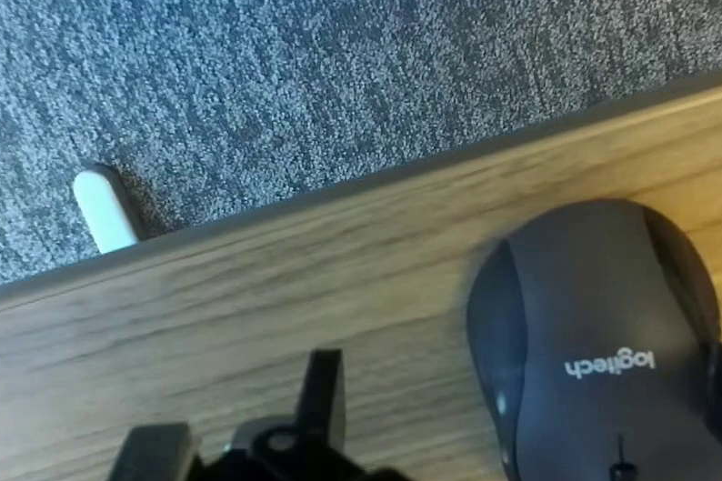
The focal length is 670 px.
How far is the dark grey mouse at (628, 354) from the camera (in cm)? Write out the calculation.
True size: about 5.9 cm
Edges: (478, 374), (717, 343)
Apparent size = sqrt((717 - 478)^2 + (374 - 343)^2) = 241 px
Depth = focal length * true size / apparent size = 670 * 5.9 / 241 = 16.4 cm
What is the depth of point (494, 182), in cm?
18.3
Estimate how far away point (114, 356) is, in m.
0.214
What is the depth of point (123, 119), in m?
0.950
